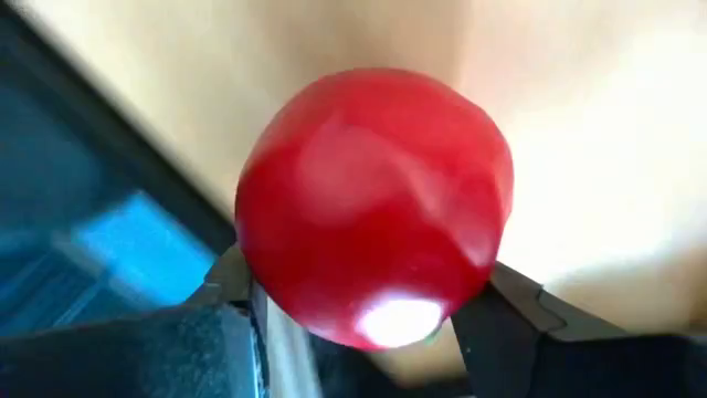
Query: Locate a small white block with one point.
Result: can't see any small white block
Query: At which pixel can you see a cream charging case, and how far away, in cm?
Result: not in this picture
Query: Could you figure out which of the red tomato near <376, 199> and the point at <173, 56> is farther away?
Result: point at <173, 56>
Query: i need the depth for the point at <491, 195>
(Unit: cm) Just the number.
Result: 7
